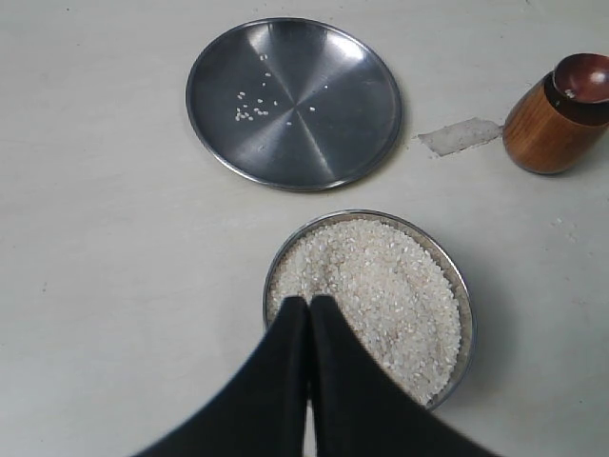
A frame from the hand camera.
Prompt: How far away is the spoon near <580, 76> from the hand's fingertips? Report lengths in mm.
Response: 387 mm.

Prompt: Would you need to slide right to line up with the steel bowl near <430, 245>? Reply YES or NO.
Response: YES.

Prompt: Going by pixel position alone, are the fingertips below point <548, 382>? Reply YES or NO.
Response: NO.

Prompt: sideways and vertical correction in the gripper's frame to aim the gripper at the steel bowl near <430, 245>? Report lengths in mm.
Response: 88 mm to the right and 69 mm down.

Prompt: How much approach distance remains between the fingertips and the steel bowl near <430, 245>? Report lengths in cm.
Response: 19.9 cm.

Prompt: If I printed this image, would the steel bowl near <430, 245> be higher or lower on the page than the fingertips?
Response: Higher.

